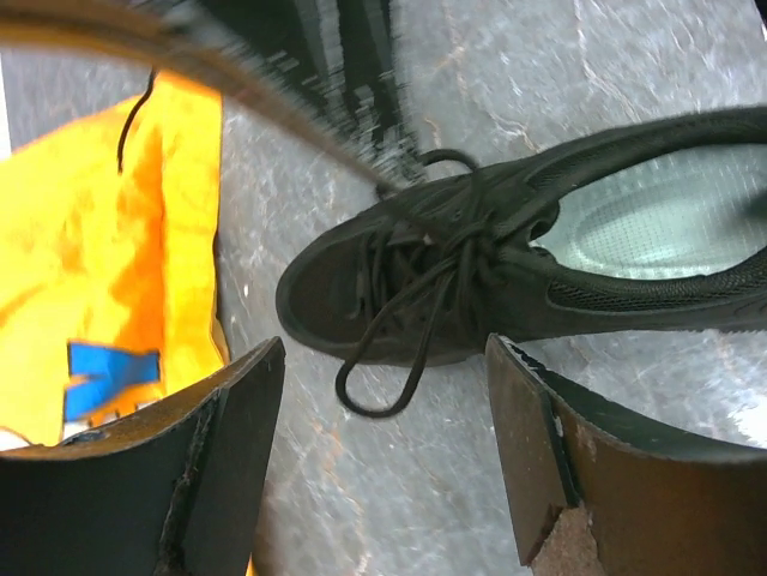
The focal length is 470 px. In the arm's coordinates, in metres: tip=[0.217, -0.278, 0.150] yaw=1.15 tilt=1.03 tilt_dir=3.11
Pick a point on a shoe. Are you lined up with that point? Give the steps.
Shoe: at (632, 227)
Going straight down, the gripper lands at: (460, 337)
Offset right in the picture ≈ 0.063 m
Offset up in the picture ≈ 0.046 m
Picture right, in the arm's axes = (cos(yaw), sin(yaw)) = (cos(1.15), sin(1.15)) = (0.408, 0.913)
Picture up, in the arm's axes = (-sin(yaw), cos(yaw)) = (-0.913, 0.408)
Move = offset right × picture right + offset up × picture up = 0.063 × (0.408, 0.913) + 0.046 × (-0.913, 0.408) = (-0.016, 0.076) m
New position = tip + move = (0.217, -0.278) + (-0.016, 0.076) = (0.201, -0.202) m
Distance to move = √((-0.016)² + 0.076²) = 0.078 m
Lined up (within 0.02 m)? 0.078 ≥ 0.02, so no
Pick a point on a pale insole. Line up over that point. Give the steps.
Pale insole: at (683, 215)
Going straight down, the gripper lands at: (460, 337)
Offset right in the picture ≈ 0.082 m
Offset up in the picture ≈ 0.049 m
Picture right, in the arm's axes = (cos(yaw), sin(yaw)) = (cos(1.15), sin(1.15)) = (0.408, 0.913)
Picture up, in the arm's axes = (-sin(yaw), cos(yaw)) = (-0.913, 0.408)
Move = offset right × picture right + offset up × picture up = 0.082 × (0.408, 0.913) + 0.049 × (-0.913, 0.408) = (-0.011, 0.095) m
New position = tip + move = (0.217, -0.278) + (-0.011, 0.095) = (0.206, -0.183) m
Distance to move = √((-0.011)² + 0.095²) = 0.096 m
Already lined up (within 0.02 m)? 0.096 ≥ 0.02, so no
